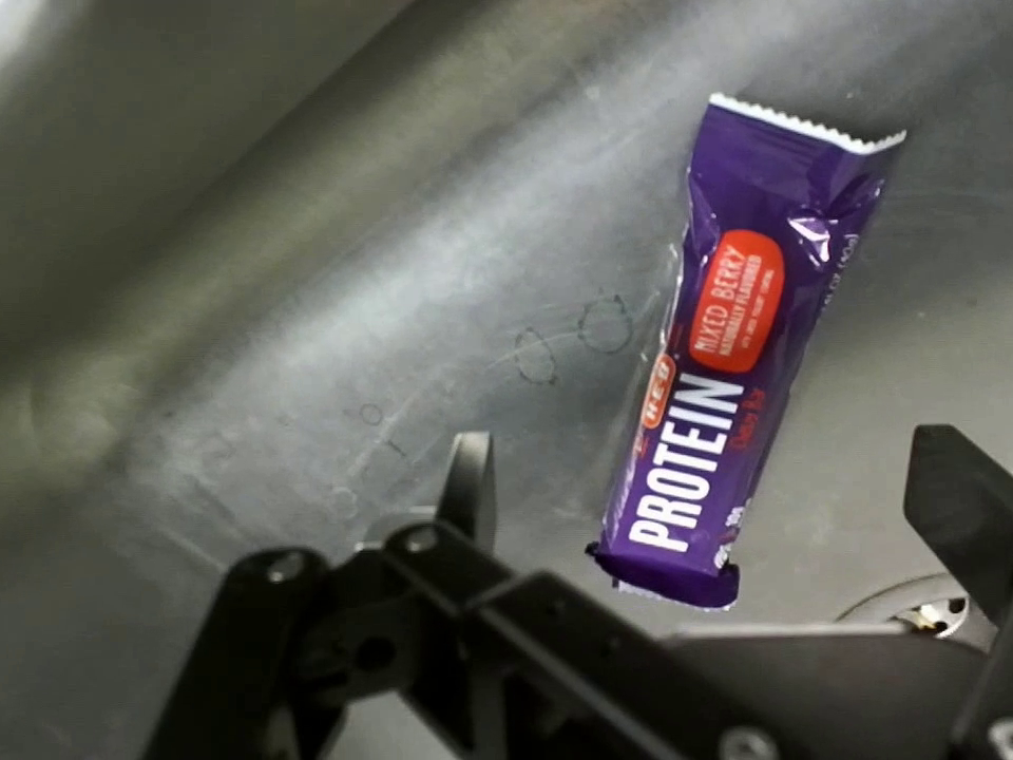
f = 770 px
(1) If the camera were level and pointing due south, would the purple protein bar be toward the west or east?
1) east 2) west
Solution: 2
(2) If you stood beside the camera facing the same way as the lens, which side is the purple protein bar on, left or right?
1) left 2) right
Solution: 2
